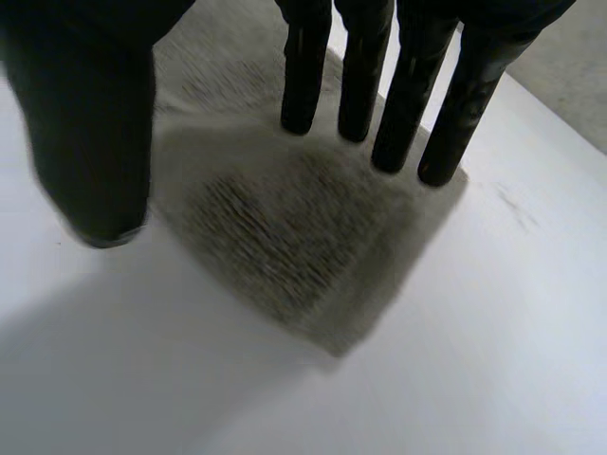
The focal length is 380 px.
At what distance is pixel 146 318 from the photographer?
0.11 m

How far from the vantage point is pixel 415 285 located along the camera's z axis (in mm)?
173

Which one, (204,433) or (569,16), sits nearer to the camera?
(204,433)

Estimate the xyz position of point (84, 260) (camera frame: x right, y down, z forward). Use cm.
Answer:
(-6.7, 1.1, 11.5)

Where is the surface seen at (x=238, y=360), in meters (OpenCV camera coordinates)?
(-0.019, 0.043, 0.118)

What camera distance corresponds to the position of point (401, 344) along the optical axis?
15.0cm

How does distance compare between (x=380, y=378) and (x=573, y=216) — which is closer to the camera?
(x=380, y=378)

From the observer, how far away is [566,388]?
181 millimetres

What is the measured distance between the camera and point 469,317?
178mm

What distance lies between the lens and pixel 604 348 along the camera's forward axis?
0.22 metres

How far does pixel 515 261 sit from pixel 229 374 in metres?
0.19

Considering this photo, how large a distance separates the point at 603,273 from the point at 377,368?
244 mm

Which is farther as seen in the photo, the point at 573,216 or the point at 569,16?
the point at 569,16

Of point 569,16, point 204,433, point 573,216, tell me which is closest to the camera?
point 204,433

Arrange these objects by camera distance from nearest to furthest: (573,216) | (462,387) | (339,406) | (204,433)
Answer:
1. (204,433)
2. (339,406)
3. (462,387)
4. (573,216)

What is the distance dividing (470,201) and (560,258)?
0.08 m

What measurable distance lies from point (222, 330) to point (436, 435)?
0.09 meters

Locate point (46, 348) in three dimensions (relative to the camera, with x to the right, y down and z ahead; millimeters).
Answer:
(-67, 33, 99)

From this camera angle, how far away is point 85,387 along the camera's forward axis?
98 mm

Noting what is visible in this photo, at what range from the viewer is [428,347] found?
155 mm

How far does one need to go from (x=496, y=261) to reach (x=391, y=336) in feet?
0.35

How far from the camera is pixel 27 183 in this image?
0.12 meters

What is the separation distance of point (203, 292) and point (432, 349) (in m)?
0.10
